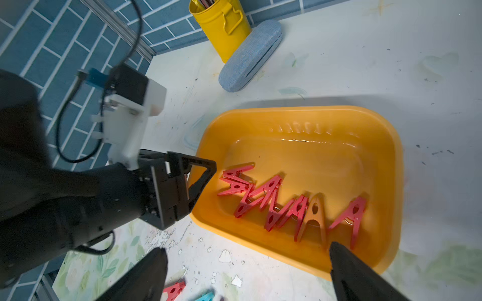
camera range to the pegs @ column 271, row 206: 9.8 inches
remaining stroke from fingertips to the tray @ column 286, row 112: 6.7 inches
Vertical direction from the gripper axis to the tray @ column 286, row 112 in wrist view: up
